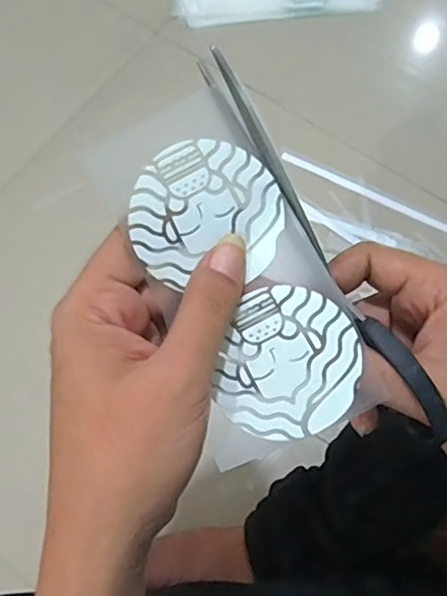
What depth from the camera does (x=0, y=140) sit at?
2.405 ft

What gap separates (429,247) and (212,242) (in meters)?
0.489

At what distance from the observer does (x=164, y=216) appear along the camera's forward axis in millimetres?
248

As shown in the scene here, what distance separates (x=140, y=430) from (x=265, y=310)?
0.252 feet

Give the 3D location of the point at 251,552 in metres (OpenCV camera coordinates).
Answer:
(0.024, 0.223, 0.504)

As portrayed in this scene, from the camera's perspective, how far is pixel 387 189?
27.91 inches

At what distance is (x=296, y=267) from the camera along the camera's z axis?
257 millimetres

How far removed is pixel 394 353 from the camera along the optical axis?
0.841ft

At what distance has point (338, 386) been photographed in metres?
0.254

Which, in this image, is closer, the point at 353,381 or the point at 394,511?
the point at 353,381

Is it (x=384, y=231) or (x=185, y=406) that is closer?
(x=185, y=406)

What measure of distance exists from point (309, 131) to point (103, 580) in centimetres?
61.9

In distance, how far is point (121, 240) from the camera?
24.7cm

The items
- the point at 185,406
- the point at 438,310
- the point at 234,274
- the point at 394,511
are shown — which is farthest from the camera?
the point at 394,511

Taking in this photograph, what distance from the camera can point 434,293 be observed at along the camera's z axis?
286 millimetres

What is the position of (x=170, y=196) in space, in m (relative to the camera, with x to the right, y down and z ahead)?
(-0.023, -0.043, 0.247)

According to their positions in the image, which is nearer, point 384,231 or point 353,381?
point 353,381

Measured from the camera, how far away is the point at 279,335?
25.5cm

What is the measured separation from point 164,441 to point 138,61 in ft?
2.100

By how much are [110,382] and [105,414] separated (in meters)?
0.013

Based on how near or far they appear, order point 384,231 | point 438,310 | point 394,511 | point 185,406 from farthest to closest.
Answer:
point 384,231 > point 394,511 > point 438,310 > point 185,406

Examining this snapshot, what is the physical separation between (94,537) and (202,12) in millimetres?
729

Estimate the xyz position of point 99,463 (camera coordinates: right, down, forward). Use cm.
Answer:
(-4.7, 6.2, 21.7)
